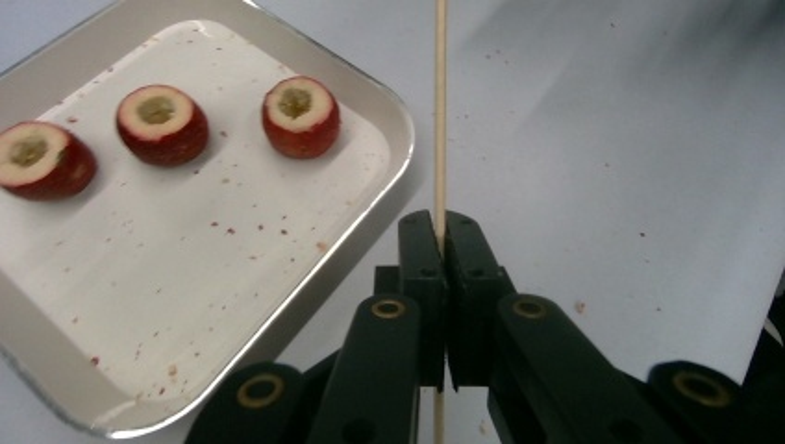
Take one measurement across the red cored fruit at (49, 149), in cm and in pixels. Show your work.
Real size: about 2.7 cm
Opposite edges: (49, 124), (49, 198)
Apparent size = 198 - 124 = 74 px
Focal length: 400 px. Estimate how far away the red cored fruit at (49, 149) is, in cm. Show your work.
Distance from the camera = focal length * real size / apparent size = 400 * 2.7 / 74 = 14.6 cm
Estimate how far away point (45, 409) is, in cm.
12.9
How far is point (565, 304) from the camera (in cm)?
14.8
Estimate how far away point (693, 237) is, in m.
0.160
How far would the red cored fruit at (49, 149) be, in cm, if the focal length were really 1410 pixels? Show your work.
Distance from the camera = focal length * real size / apparent size = 1410 * 2.7 / 74 = 51.4 cm
